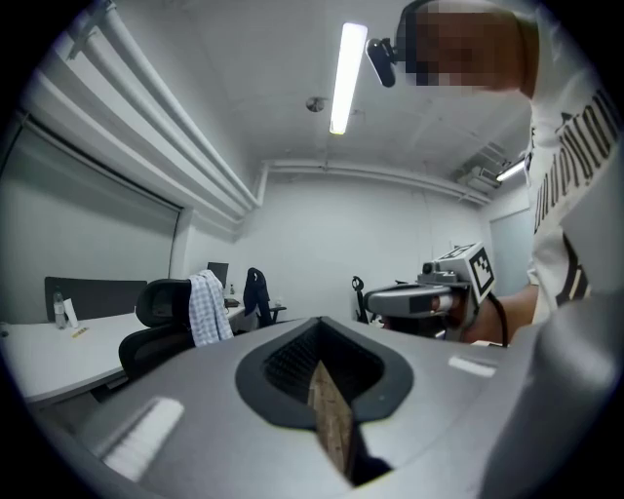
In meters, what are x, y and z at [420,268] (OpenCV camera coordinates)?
(1.874, 0.354, 2.232)

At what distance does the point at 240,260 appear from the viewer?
89.71 inches

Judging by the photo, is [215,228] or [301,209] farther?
[301,209]

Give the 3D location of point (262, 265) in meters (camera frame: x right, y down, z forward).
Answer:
(-0.812, 0.277, 2.275)

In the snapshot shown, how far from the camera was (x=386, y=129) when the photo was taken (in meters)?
1.71

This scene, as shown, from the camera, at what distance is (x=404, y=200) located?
2.44 meters

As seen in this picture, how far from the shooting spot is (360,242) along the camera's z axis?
2.32m

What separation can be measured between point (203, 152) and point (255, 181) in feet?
5.31

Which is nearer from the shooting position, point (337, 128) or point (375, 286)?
point (337, 128)

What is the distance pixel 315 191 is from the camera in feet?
8.11

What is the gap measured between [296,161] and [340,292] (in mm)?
2179

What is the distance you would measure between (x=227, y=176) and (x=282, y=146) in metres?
1.50

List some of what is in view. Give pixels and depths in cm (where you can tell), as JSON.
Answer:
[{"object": "shirt", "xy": [206, 307], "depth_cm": 39.5}, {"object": "chair", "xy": [158, 330]}]

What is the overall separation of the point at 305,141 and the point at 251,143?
937mm

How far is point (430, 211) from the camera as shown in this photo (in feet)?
7.88

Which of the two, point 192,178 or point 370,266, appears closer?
point 192,178

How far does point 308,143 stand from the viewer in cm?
213.9

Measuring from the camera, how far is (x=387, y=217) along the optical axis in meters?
2.38
